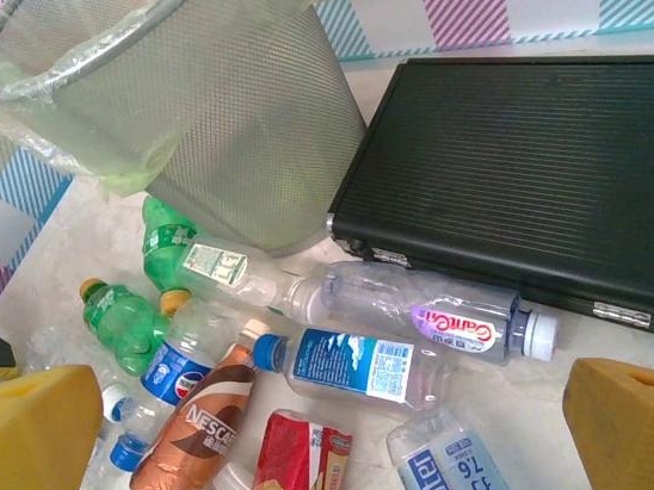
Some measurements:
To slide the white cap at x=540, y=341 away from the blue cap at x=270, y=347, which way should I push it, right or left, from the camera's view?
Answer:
right
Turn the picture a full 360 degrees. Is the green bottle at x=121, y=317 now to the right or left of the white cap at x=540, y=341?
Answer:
left
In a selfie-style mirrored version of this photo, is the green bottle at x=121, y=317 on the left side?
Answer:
no
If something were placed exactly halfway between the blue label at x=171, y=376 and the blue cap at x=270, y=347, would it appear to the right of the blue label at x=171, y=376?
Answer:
yes
